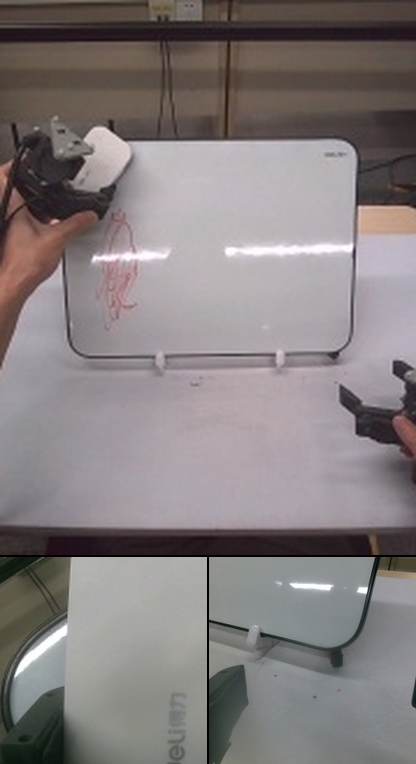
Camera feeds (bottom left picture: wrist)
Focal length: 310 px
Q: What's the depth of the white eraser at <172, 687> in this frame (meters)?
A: 0.083 meters
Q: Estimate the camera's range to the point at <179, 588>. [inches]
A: 3.4 inches
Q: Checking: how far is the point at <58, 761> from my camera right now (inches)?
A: 3.2 inches
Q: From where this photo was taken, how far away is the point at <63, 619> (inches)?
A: 4.2 inches
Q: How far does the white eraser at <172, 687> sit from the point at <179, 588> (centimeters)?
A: 2.8 centimeters
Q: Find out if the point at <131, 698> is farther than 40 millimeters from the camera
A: yes
